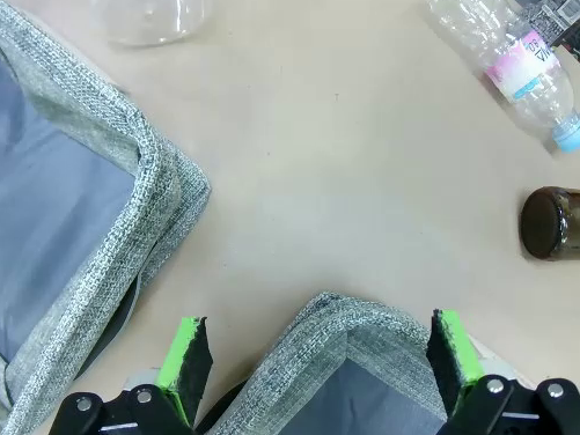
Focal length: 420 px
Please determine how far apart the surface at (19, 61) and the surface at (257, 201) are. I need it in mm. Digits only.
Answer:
168
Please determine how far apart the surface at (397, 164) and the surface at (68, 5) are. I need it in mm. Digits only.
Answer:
287
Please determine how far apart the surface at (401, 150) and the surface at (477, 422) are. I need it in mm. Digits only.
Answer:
229
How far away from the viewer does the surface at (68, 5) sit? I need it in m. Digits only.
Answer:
0.273
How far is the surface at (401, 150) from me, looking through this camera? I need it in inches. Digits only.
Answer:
11.2
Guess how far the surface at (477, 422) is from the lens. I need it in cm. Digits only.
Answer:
7.7
